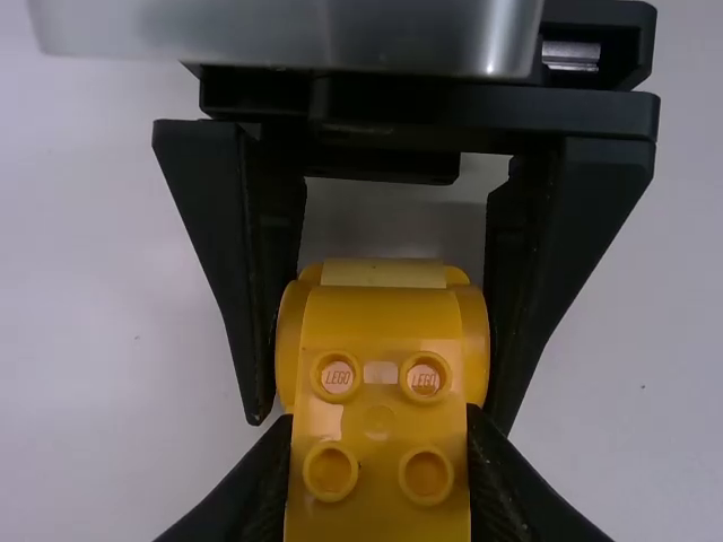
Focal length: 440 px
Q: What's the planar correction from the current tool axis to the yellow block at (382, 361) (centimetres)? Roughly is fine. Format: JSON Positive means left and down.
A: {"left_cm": 0, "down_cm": -2}
